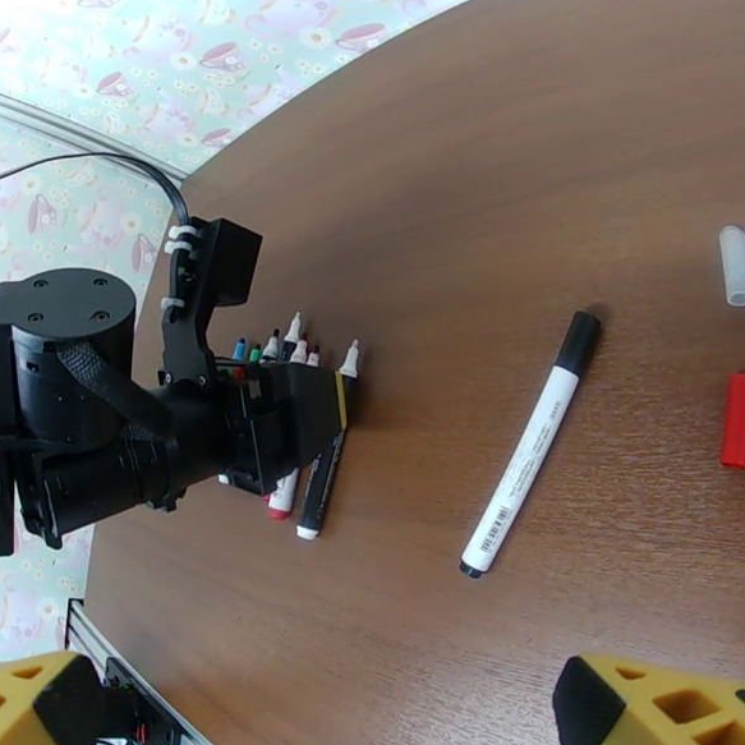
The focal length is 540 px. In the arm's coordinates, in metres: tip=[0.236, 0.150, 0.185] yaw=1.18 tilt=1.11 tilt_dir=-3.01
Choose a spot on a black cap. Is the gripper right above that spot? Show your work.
Black cap: at (584, 332)
Going straight down, the gripper lands at: (620, 632)
Gap right in the picture ≈ 0.009 m, ignoring height (the point only appears left of the landing spot because of the viewpoint)
Gap up in the picture ≈ 0.142 m
Picture right, in the arm's axes = (cos(yaw), sin(yaw)) = (cos(1.18), sin(1.18)) = (0.381, 0.925)
Picture up, in the arm's axes = (-sin(yaw), cos(yaw)) = (-0.925, 0.381)
Move = gap right * picture right + gap up * picture up = 0.009 * (0.381, 0.925) + 0.142 * (-0.925, 0.381) = (-0.128, 0.062) m
Target = tip + move = (0.236, 0.150) + (-0.128, 0.062) = (0.108, 0.212) m
Length of the move = sqrt((-0.128)^2 + 0.062^2) = 0.142 m
Lined up (within 0.02 m)? 0.142 >= 0.02, so no
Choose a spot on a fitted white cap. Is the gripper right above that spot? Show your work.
Fitted white cap: at (736, 265)
Going straight down, the gripper lands at: (620, 632)
Gap right in the picture ≈ 0.098 m
Gap up in the picture ≈ 0.145 m
Picture right, in the arm's axes = (cos(yaw), sin(yaw)) = (cos(1.18), sin(1.18)) = (0.381, 0.925)
Picture up, in the arm's axes = (-sin(yaw), cos(yaw)) = (-0.925, 0.381)
Move = gap right * picture right + gap up * picture up = 0.098 * (0.381, 0.925) + 0.145 * (-0.925, 0.381) = (-0.097, 0.146) m
Target = tip + move = (0.236, 0.150) + (-0.097, 0.146) = (0.139, 0.296) m
Length of the move = sqrt((-0.097)^2 + 0.146^2) = 0.175 m
Lined up (within 0.02 m)? 0.175 >= 0.02, so no
